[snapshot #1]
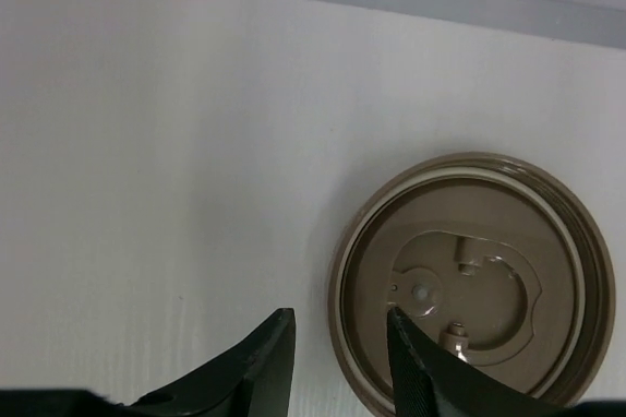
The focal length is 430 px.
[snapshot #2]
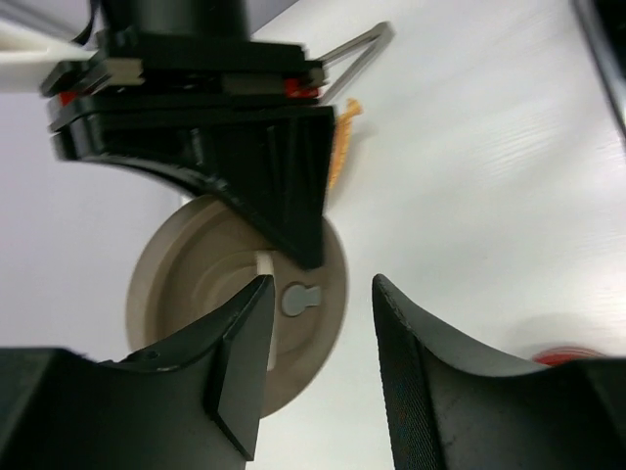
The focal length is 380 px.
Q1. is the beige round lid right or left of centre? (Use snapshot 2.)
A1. Left

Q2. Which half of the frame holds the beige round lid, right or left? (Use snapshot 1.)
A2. Right

